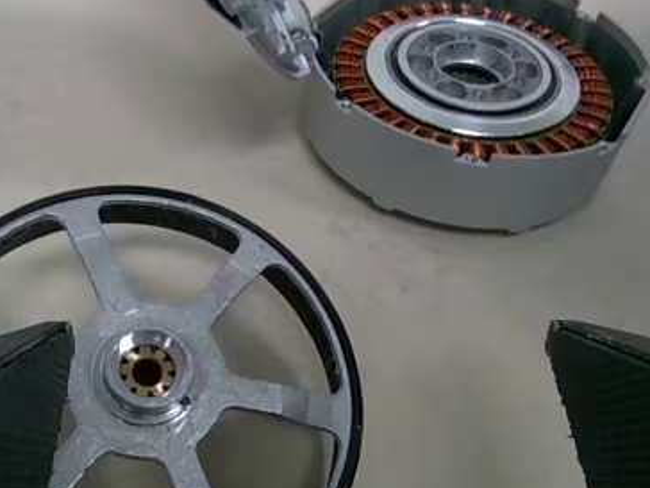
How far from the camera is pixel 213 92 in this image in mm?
208

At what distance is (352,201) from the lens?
186 mm

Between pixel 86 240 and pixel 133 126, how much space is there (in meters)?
0.075

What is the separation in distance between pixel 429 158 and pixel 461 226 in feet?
0.080

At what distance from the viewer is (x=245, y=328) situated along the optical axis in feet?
0.497

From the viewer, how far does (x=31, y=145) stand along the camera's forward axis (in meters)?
0.183

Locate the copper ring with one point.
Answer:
(468,68)

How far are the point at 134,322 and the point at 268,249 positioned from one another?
3.3 cm

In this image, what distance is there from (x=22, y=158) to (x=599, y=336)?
0.484 feet

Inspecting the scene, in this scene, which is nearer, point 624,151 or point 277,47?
point 277,47

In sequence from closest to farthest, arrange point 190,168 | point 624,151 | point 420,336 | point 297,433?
point 297,433
point 420,336
point 190,168
point 624,151

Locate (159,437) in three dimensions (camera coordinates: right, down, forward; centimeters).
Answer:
(-2.7, 3.1, 11.1)

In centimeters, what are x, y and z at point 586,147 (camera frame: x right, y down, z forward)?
(6.4, -2.4, 18.2)

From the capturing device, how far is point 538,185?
0.173m

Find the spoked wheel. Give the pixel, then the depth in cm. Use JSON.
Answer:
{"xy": [131, 410], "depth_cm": 11.1}

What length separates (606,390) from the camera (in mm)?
91

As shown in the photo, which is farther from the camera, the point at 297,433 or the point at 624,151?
the point at 624,151

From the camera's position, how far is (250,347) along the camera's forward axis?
148 mm

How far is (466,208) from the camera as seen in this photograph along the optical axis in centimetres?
17.5
